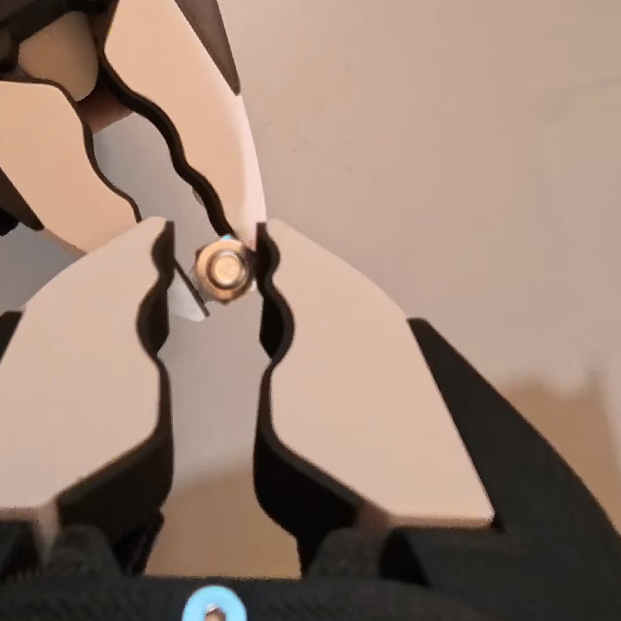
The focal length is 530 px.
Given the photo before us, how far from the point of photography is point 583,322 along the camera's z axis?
0.34 m

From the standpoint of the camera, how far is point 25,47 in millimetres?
138

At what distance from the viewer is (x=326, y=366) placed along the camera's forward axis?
0.291 feet

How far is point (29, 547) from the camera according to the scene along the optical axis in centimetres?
6.1

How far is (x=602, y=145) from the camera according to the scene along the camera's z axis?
34.4 cm

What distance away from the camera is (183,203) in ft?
0.86

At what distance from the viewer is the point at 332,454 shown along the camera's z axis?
7.5 cm
